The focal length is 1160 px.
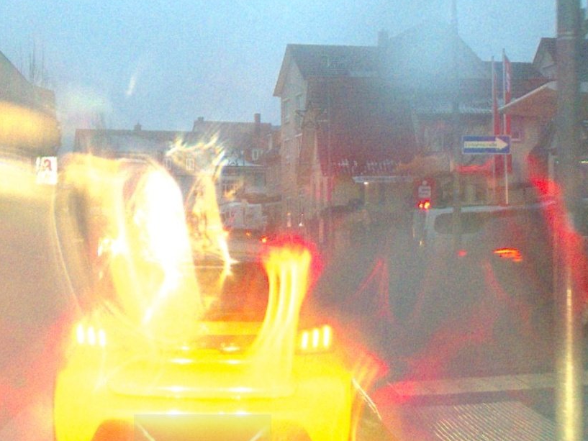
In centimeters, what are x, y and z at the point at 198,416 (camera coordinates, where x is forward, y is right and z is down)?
(599, -49, 96)

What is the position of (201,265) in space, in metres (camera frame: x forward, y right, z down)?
(6.41, -0.51, 0.24)

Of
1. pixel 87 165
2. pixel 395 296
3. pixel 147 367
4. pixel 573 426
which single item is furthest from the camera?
pixel 87 165

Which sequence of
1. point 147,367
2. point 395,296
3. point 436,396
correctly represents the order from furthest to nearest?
point 395,296, point 436,396, point 147,367

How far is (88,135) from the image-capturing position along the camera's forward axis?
5586 cm

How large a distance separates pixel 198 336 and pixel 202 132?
3.32 feet

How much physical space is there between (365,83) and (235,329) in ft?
196

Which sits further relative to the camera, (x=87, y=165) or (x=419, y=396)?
(x=87, y=165)

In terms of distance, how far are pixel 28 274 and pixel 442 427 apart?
22.9 meters

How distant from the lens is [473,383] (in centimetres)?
1094

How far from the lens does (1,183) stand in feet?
138

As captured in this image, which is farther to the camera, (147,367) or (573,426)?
(573,426)

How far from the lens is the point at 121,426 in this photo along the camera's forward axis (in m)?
5.93

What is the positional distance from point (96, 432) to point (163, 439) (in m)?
0.35

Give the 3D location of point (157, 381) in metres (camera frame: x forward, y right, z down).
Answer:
(5.99, -0.71, 0.80)

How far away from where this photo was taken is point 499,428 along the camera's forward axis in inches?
343

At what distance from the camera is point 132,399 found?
6.01 meters

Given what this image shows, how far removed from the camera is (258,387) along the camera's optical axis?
605 centimetres

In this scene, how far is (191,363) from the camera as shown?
235 inches

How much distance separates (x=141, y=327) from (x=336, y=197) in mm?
55262

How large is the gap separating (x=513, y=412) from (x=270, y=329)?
3827 mm

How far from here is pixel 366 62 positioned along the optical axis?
78.5 m

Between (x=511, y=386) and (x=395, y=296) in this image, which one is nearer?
(x=511, y=386)
